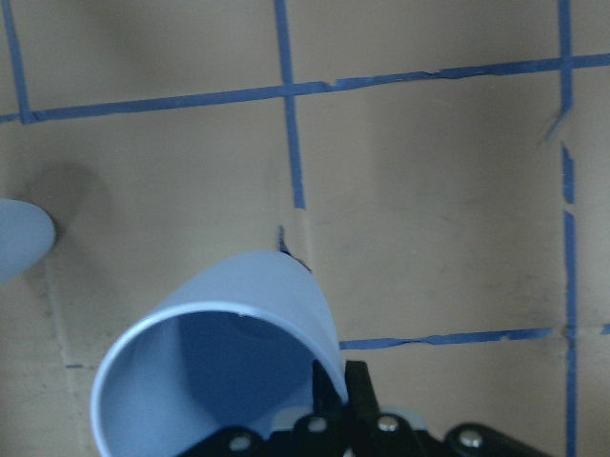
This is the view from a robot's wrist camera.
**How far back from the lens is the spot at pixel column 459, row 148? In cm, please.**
38.2

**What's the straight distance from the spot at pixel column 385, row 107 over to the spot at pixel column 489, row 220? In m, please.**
0.136

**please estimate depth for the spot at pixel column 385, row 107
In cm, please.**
37.9

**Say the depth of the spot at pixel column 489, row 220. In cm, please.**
39.0

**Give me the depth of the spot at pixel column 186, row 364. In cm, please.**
19.0

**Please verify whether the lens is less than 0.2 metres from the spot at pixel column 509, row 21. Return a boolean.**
false

